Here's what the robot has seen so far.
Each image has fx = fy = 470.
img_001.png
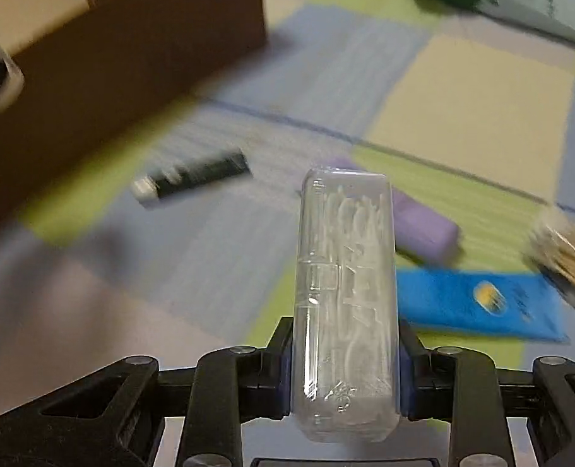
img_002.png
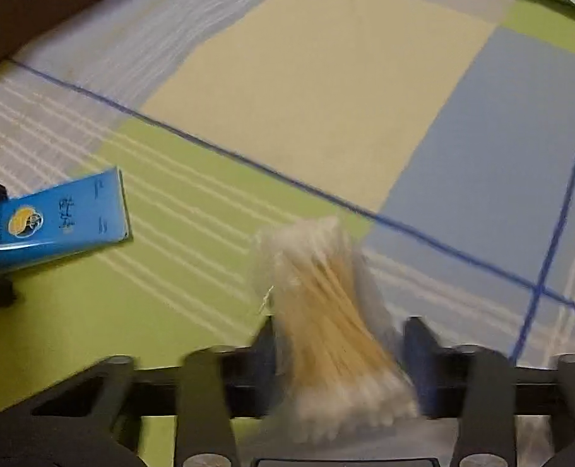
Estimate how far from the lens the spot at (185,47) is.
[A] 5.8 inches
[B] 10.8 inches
[B] 10.8 inches
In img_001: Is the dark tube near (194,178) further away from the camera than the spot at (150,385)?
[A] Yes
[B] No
[A] Yes
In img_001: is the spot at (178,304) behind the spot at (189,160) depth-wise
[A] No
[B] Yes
[A] No
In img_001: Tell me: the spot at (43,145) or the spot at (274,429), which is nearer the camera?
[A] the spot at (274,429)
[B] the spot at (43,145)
[A] the spot at (274,429)
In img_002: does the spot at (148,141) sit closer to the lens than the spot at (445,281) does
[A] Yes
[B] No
[B] No
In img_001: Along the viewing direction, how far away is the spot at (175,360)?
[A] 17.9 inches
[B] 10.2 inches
[B] 10.2 inches
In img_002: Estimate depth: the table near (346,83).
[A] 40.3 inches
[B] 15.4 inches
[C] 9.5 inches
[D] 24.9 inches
[C] 9.5 inches
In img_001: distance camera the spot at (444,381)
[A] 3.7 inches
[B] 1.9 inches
[A] 3.7 inches
